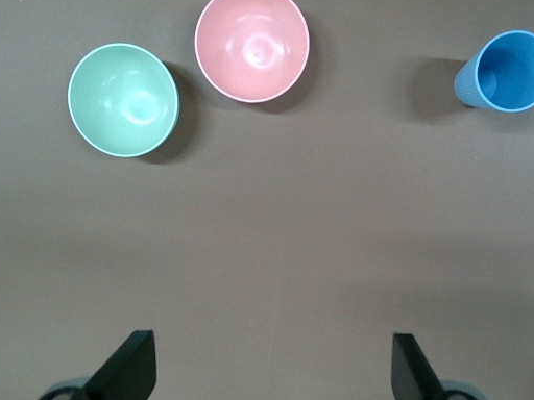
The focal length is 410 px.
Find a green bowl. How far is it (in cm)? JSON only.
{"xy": [121, 92], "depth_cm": 52.6}
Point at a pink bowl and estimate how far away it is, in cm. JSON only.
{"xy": [251, 34], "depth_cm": 51.1}
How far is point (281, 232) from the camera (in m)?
0.56
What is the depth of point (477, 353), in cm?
57.6
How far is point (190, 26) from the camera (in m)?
0.52
